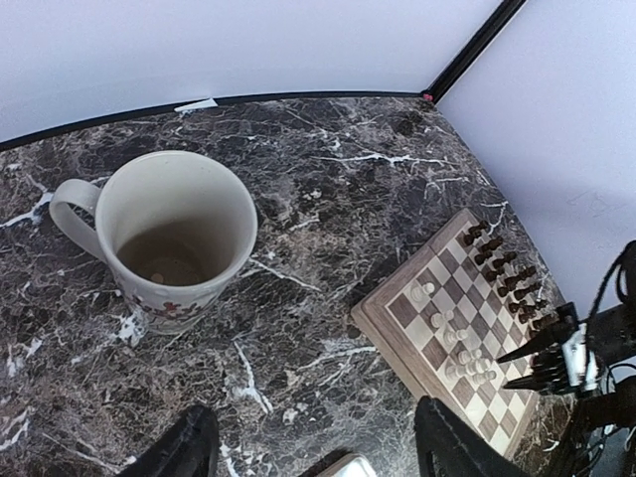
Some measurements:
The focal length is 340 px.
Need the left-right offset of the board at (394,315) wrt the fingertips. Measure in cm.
Right: 8.5 cm.
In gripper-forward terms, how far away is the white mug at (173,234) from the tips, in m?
0.176 m.
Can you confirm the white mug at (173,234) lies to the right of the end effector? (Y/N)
N.
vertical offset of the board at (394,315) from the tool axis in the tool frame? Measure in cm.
Down: 12.7 cm.
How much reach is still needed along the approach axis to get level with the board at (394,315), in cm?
22.3 cm.
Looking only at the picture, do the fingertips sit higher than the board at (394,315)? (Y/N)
N.
